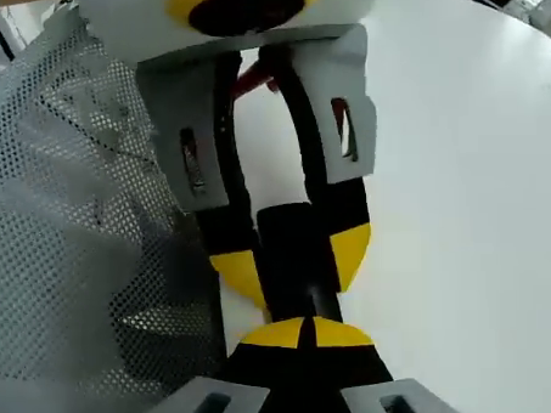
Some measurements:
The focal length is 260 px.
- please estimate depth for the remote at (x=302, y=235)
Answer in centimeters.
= 15.2
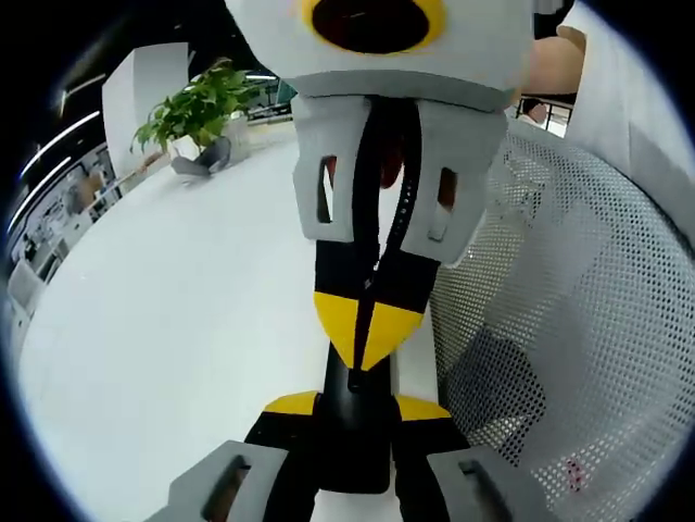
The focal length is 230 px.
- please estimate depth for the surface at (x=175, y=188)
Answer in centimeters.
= 41.7
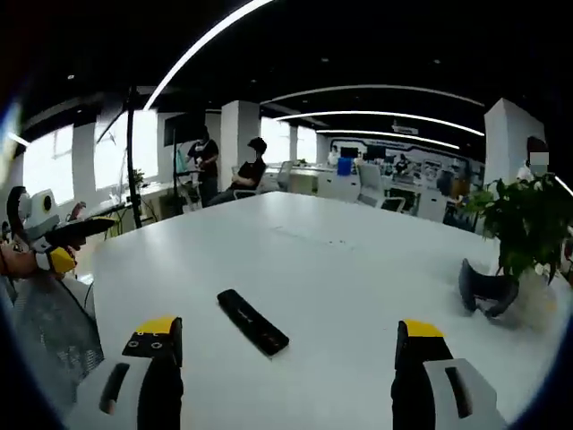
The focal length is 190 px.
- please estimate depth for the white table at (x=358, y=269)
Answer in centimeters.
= 40.1
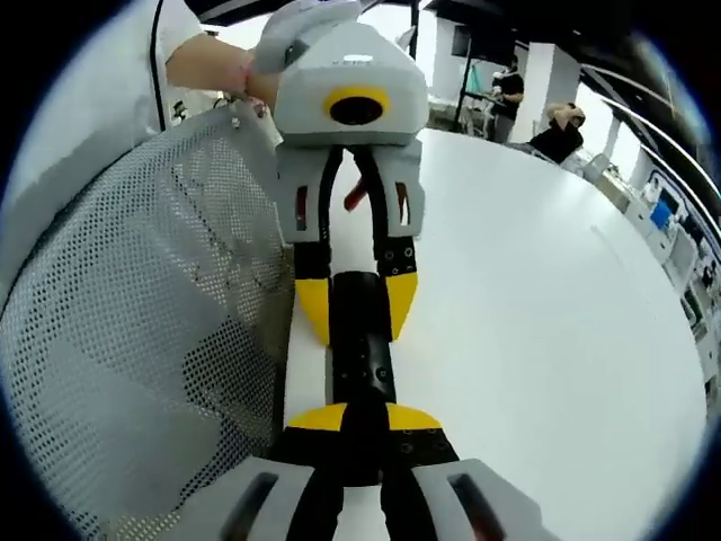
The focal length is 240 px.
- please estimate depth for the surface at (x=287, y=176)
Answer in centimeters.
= 13.4
